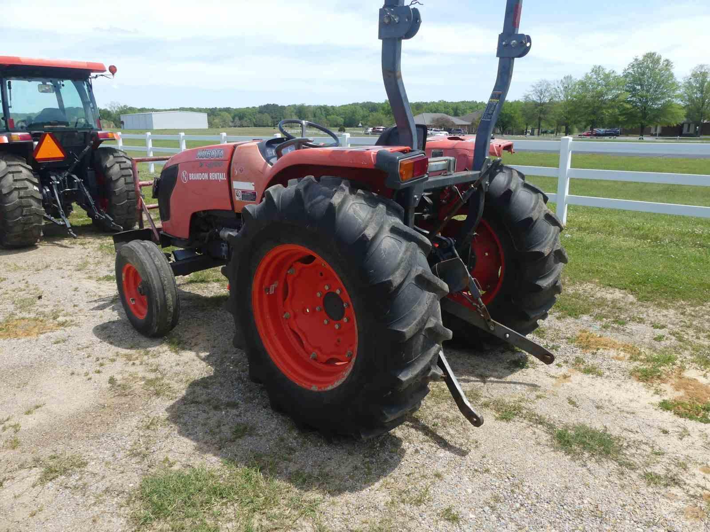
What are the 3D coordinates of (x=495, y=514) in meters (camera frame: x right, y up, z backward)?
(0.59, -1.04, -2.33)

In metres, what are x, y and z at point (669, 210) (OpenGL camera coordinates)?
(3.92, 0.70, -6.98)

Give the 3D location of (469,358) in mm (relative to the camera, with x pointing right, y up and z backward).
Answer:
(792, -639, -3859)

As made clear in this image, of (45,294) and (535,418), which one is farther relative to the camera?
(45,294)

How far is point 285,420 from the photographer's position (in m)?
3.04

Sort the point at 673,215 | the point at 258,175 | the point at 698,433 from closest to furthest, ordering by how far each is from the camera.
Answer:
the point at 698,433
the point at 258,175
the point at 673,215

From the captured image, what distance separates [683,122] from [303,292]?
80024mm

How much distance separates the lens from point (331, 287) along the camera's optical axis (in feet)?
9.53

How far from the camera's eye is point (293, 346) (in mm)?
3139

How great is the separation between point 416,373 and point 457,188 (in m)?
1.56

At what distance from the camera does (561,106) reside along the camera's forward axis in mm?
72500

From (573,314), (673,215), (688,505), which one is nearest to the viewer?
(688,505)

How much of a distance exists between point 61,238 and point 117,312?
3906 millimetres

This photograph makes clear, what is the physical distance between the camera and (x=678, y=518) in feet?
7.54

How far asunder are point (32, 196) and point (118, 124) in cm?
7097

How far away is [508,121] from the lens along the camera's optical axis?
7831cm

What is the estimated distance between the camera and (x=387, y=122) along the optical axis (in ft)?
178

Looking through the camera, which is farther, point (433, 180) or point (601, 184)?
point (601, 184)

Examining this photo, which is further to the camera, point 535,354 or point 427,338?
point 535,354

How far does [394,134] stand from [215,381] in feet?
6.13

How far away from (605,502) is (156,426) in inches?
87.6

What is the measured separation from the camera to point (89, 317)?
4.67m

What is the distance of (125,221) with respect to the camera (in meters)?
8.22
